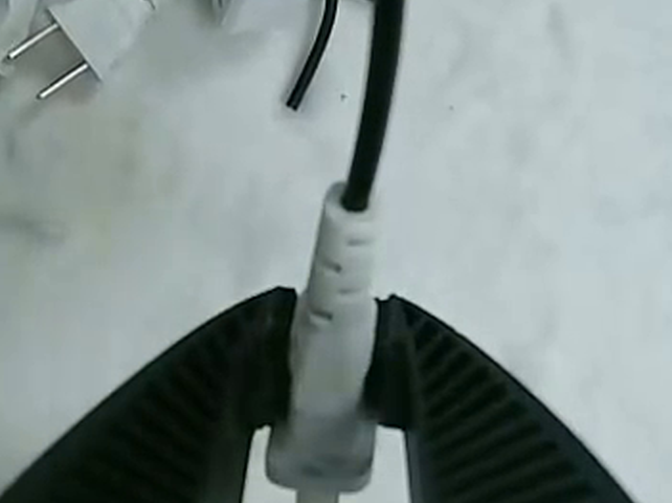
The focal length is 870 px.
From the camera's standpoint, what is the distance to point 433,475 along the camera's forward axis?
0.313 feet

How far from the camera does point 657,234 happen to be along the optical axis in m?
0.236

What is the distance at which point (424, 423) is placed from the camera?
4.12 inches

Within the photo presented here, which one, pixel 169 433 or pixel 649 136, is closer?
pixel 169 433

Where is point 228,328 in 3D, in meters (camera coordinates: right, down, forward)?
(-0.015, 0.011, 0.123)

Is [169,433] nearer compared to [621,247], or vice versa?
[169,433]

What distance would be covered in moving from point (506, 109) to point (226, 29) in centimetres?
7.9

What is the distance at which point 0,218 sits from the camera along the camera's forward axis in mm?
232

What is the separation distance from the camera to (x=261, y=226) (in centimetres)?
23.4

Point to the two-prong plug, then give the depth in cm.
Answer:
(320,402), 12.7 cm

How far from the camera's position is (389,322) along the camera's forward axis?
0.128m

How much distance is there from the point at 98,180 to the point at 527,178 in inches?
4.58

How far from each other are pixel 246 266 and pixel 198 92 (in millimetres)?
50

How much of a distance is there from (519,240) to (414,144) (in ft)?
0.127

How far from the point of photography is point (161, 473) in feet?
0.312

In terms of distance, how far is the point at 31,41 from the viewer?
23.4 centimetres

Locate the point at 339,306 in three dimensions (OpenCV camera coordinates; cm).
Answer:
(0.1, 0.8, 12.0)
